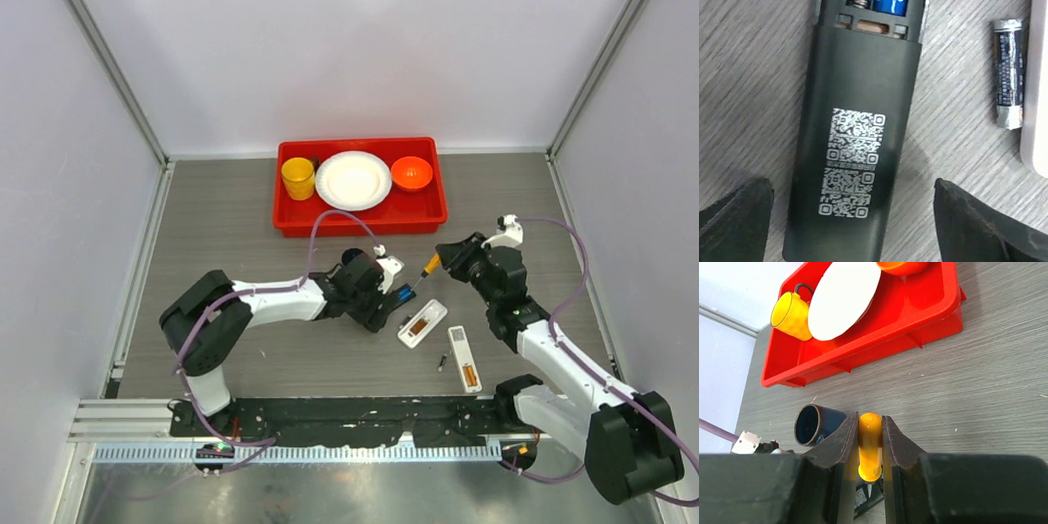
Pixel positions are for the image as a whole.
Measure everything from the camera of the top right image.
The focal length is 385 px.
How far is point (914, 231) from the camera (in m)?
0.17
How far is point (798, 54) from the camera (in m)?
0.14
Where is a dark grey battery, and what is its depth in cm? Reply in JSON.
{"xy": [1008, 85], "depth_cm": 14.8}
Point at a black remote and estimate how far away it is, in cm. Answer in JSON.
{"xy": [850, 166], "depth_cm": 14.1}
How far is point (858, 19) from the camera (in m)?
0.13
